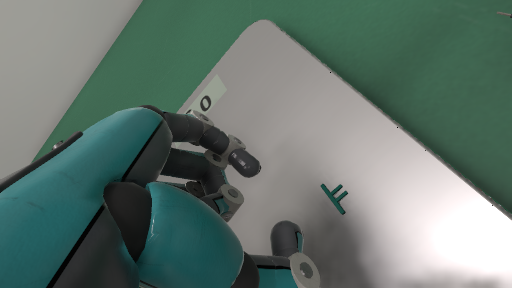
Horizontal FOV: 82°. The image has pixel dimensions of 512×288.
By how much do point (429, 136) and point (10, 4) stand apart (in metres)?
0.57

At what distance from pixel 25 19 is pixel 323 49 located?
19.66 inches

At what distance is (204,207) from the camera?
0.06m

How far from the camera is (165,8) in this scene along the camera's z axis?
0.40 meters

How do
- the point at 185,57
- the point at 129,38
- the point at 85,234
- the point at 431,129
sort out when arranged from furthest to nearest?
the point at 129,38 → the point at 185,57 → the point at 431,129 → the point at 85,234

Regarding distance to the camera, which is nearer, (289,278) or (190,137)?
(289,278)

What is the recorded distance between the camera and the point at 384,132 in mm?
124

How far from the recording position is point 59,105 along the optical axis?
1.830 feet

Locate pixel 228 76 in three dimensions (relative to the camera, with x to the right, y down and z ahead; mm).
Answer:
(-20, -49, 213)

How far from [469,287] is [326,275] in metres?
0.05

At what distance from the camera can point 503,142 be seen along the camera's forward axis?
11.2 cm

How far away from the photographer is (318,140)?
14.4cm

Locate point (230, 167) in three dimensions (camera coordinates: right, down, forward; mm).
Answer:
(-15, 14, 178)

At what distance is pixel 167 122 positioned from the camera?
9.2 centimetres

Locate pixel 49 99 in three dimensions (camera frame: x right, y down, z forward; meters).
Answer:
(-0.382, -0.082, 0.544)

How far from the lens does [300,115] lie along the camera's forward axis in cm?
15.7

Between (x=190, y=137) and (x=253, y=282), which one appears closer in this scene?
(x=253, y=282)

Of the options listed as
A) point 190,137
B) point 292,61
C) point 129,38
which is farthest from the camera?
point 129,38

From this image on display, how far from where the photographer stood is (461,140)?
12.1 cm

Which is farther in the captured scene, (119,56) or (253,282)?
(119,56)

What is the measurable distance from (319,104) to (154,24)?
341 millimetres

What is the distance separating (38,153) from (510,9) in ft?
2.29
